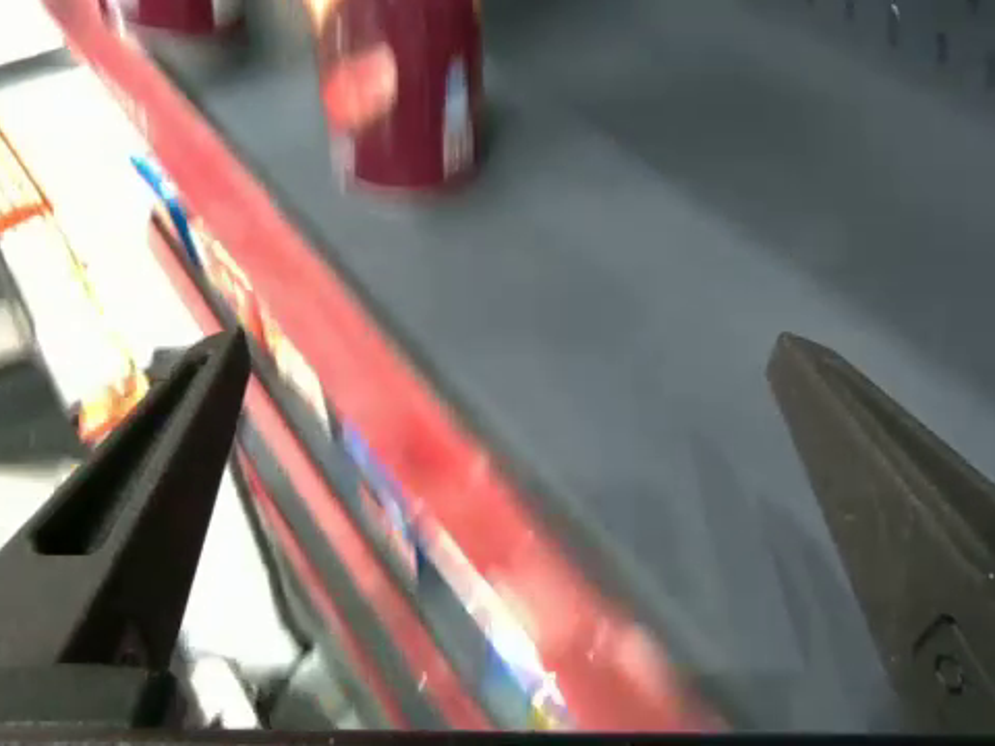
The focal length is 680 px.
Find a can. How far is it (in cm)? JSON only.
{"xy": [396, 44], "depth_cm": 23.3}
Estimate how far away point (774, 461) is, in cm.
21.1
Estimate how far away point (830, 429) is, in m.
0.103
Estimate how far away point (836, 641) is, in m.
0.180
